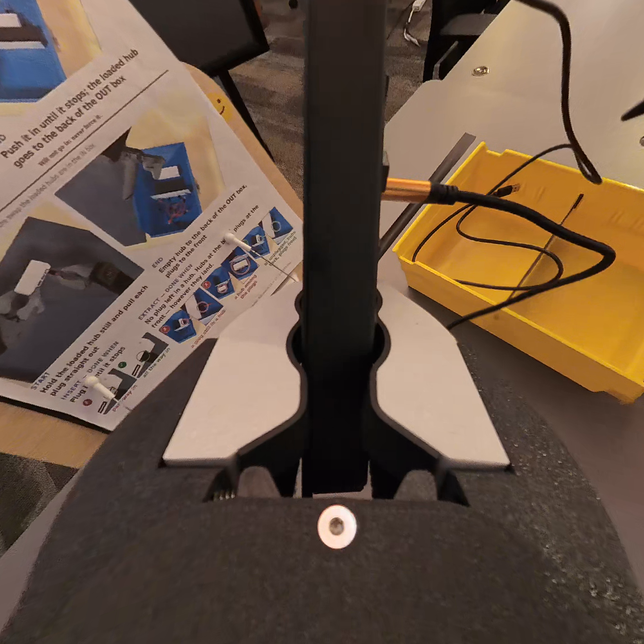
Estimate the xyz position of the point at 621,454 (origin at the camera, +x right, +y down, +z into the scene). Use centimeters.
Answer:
(32.8, 14.4, 33.3)

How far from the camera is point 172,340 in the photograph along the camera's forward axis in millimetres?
322

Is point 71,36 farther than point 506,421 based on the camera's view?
Yes

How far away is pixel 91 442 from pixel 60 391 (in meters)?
0.06

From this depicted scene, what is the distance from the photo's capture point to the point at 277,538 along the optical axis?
1.98 inches

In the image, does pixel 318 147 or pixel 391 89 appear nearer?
pixel 318 147

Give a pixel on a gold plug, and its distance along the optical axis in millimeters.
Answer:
[406, 190], 111 millimeters

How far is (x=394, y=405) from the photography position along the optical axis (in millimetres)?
74

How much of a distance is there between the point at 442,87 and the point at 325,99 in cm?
74.0

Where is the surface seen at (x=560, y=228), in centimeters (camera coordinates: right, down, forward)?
(18.6, -7.3, 23.1)

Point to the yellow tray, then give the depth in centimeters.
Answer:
(545, 339), 31.6 centimeters

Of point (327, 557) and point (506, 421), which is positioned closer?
point (327, 557)

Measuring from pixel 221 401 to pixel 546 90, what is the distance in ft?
2.67

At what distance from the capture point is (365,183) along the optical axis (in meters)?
0.08

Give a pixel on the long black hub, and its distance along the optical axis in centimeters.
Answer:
(343, 133), 7.8 centimeters

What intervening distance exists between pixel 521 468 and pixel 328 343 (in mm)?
53

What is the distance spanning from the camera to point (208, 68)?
2.235 feet

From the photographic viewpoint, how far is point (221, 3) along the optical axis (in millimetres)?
596

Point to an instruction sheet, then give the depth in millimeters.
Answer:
(87,214), 250 millimeters

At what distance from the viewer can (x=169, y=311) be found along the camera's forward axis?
1.022 feet

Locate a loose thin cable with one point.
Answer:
[494, 242]

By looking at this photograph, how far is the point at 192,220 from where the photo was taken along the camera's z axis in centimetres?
29.4
